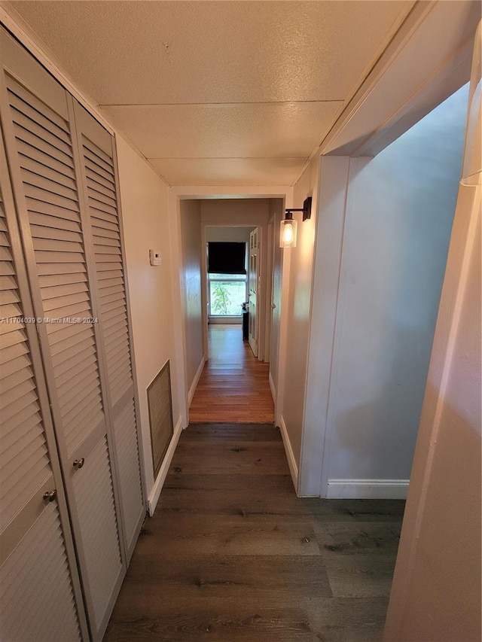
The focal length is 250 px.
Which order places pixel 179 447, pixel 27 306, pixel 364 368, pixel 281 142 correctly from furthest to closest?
pixel 179 447 → pixel 364 368 → pixel 281 142 → pixel 27 306

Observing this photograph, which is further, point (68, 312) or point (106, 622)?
point (106, 622)

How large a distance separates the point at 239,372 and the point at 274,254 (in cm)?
178

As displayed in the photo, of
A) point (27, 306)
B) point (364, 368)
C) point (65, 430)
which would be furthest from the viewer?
point (364, 368)

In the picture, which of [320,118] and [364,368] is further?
[364,368]

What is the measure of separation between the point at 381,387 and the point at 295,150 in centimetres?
150

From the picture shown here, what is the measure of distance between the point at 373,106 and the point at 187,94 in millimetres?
657

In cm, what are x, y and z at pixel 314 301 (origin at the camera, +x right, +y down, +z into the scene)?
(43, -12, 149)

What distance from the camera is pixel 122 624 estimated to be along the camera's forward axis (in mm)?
1161

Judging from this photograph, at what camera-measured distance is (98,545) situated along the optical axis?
3.50 ft

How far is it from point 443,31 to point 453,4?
0.22 feet

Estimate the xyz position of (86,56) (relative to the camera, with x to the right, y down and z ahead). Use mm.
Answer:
(-449, -773, 738)

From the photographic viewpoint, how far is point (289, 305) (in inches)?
88.0

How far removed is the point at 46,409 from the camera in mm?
764

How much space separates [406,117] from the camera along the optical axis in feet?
3.12

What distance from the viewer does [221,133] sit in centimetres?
118

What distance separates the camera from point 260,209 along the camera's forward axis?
353 centimetres

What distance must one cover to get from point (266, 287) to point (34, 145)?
329 centimetres

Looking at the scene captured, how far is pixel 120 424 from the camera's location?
1.26 m

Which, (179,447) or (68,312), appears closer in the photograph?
(68,312)

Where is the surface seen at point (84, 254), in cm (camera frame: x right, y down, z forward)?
(-59, -25, 96)

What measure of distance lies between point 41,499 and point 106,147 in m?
1.33

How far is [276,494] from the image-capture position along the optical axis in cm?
184
